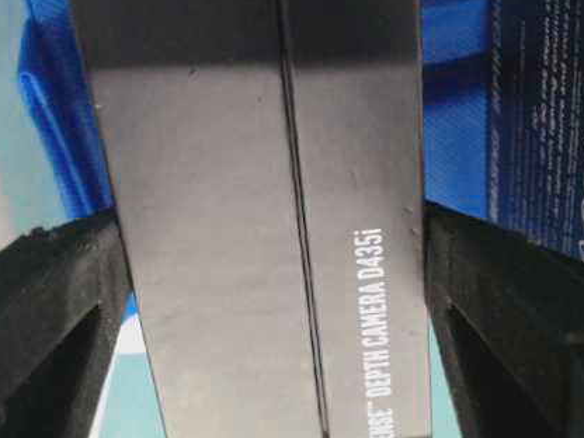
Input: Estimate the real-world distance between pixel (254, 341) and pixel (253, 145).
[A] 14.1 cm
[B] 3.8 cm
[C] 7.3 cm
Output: [B]
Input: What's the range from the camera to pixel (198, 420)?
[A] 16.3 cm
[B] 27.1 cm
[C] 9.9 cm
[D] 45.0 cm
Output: [A]
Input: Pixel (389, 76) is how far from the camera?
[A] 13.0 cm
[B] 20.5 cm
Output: [A]
